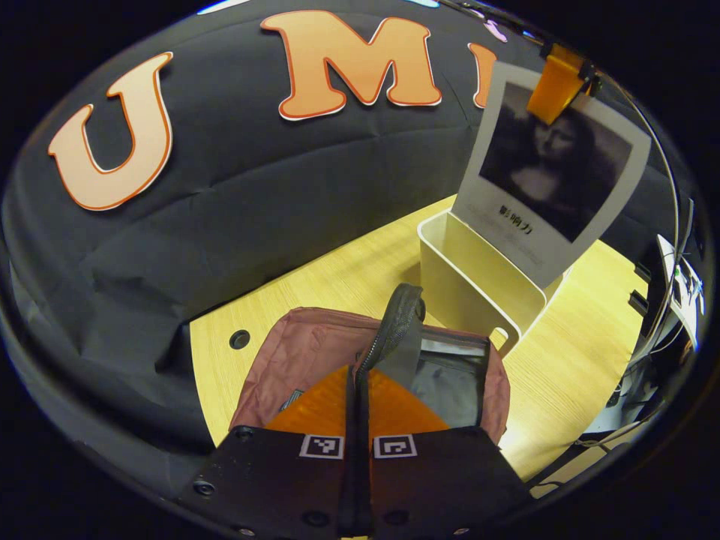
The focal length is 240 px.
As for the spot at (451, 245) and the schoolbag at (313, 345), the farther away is the spot at (451, 245).
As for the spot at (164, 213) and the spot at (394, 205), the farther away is the spot at (394, 205).
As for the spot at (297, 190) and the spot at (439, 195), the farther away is the spot at (439, 195).
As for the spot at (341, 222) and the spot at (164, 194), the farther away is the spot at (341, 222).
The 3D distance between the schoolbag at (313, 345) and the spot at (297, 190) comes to 32.2 cm.
